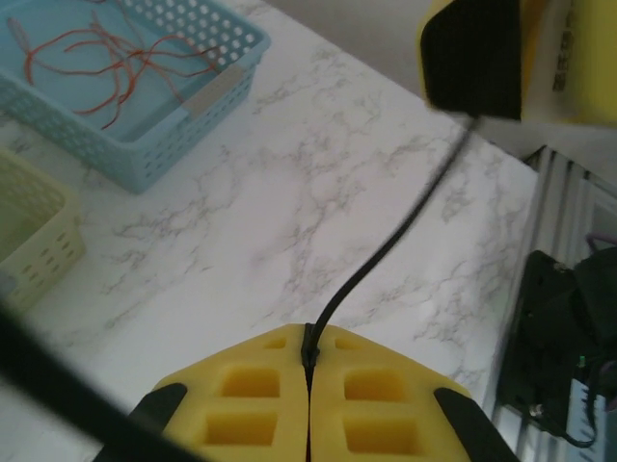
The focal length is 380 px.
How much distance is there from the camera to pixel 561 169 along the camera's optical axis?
55.9 cm

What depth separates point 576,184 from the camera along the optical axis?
21.72 inches

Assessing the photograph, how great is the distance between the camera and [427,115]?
0.53m

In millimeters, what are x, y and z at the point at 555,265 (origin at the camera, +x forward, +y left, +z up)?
(446, -298, -42)

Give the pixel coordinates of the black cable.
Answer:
(386, 245)

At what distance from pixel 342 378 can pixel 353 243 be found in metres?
0.33

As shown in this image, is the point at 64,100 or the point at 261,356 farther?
the point at 64,100

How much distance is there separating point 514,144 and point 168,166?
524 mm

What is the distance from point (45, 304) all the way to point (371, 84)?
46.5cm

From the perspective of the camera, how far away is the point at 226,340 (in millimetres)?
317

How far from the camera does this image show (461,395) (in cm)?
6.3

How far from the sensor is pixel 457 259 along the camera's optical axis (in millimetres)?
424

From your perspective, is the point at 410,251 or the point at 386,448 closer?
the point at 386,448

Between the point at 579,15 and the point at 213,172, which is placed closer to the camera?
the point at 579,15

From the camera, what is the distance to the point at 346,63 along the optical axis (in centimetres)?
54.0

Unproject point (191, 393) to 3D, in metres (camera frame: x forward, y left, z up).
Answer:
(0.063, 0.019, -0.027)

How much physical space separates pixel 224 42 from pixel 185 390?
435 mm

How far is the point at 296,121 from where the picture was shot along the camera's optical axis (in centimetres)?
45.7
